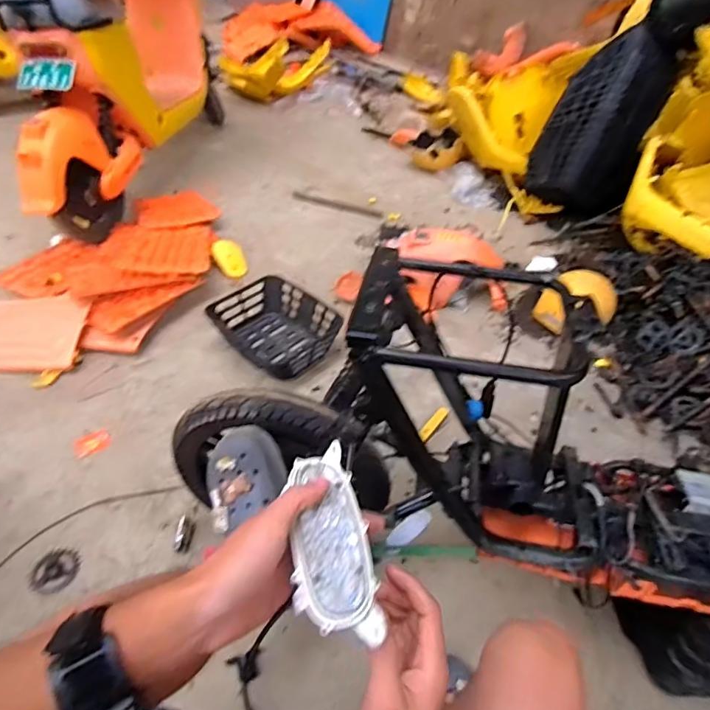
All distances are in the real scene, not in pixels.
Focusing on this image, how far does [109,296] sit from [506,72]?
70.67 inches

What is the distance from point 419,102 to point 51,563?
2.609m

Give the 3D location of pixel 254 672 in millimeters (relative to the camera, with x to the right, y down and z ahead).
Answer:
(-170, 542, 845)

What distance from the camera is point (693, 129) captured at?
5.181 ft

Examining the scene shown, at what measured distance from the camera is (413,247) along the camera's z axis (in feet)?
4.878

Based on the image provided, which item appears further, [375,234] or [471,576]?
[375,234]

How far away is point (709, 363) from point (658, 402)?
0.197m

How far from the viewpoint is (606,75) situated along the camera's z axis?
181.1cm

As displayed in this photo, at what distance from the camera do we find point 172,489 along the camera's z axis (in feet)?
3.681

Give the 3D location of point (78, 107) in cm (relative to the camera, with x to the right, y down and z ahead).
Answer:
(-83.1, -74.7, 150.3)

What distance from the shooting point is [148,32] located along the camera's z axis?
207.6 centimetres

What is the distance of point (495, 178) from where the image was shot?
2.222 metres

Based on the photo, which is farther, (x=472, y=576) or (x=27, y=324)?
(x=27, y=324)

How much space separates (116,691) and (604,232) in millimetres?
2019

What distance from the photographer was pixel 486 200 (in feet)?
6.969

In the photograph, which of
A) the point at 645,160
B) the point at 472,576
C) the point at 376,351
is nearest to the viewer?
the point at 376,351

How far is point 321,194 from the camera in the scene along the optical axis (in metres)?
2.091

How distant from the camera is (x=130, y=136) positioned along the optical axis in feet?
5.727

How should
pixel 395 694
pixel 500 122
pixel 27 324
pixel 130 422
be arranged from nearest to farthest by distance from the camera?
pixel 395 694 < pixel 130 422 < pixel 27 324 < pixel 500 122

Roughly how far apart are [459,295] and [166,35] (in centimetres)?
169.0

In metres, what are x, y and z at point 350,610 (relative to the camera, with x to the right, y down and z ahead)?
(-0.003, 0.170, 0.329)

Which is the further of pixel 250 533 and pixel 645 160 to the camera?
pixel 645 160

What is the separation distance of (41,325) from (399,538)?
114.5cm
